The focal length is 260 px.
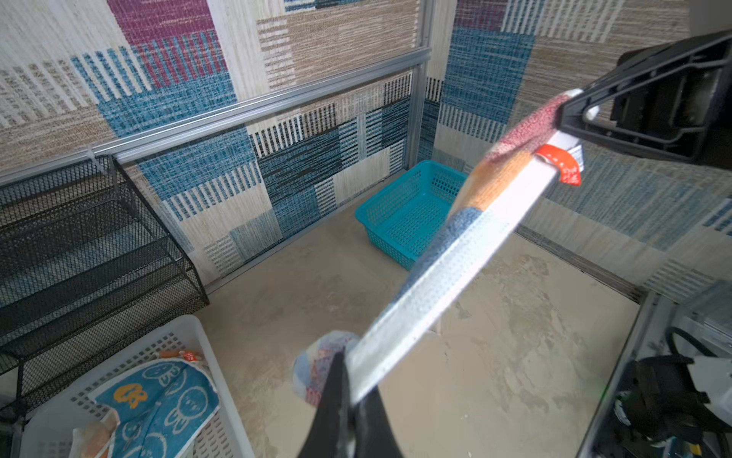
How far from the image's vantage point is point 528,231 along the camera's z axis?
75.6 cm

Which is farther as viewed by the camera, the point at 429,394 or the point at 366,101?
the point at 366,101

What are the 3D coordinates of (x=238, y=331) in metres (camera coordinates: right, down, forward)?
(-0.262, 0.237, 0.592)

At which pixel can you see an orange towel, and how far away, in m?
(92,436), 0.415 m

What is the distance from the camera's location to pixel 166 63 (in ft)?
1.412

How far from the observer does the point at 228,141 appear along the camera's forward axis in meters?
0.565

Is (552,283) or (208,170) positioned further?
(552,283)

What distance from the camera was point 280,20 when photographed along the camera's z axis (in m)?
0.506

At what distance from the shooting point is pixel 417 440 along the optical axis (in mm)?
440

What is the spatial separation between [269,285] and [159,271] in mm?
244

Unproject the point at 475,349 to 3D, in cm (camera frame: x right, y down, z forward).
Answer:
(26.0, 25.2, 53.5)

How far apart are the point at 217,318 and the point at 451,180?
0.740 meters

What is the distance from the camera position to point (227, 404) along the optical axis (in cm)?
40.2

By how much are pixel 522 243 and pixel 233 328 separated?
78.8 cm

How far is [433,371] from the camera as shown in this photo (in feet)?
1.678

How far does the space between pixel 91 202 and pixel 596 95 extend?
63.7 cm

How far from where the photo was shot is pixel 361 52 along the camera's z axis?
2.148ft

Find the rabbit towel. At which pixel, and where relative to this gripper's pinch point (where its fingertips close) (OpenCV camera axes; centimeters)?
(159, 399), offset (-34.1, 24.7, 36.1)
